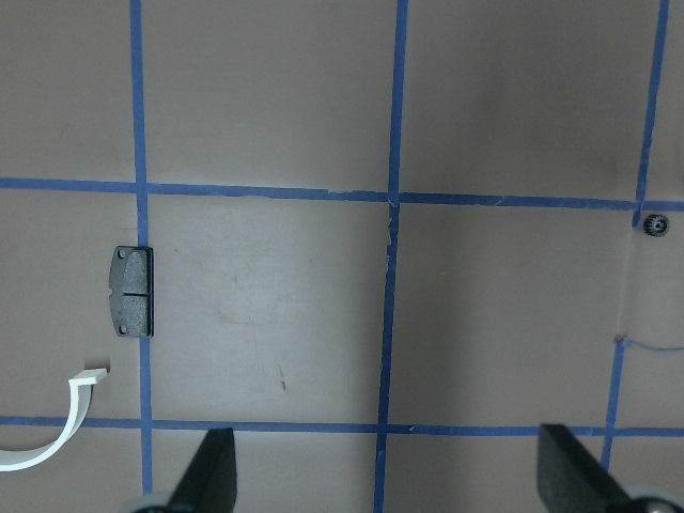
On which side, left or right, of the fingers is the small black bearing gear?

Right

How far forward of the tool tip is the small black bearing gear, along the tool axis? No need to be exact.

13 inches

need the TCP aimed at the small black bearing gear, camera frame up or down?

Up

